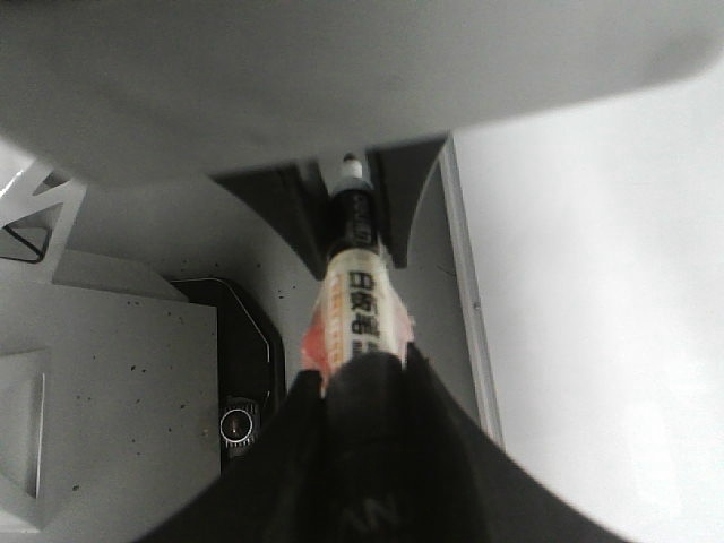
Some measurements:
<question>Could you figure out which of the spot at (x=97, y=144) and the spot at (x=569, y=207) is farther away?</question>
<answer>The spot at (x=569, y=207).</answer>
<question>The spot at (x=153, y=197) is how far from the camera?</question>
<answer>120.0 cm.</answer>
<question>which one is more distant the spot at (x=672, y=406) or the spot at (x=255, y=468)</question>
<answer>The spot at (x=672, y=406).</answer>
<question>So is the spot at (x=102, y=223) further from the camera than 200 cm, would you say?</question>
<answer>No.</answer>
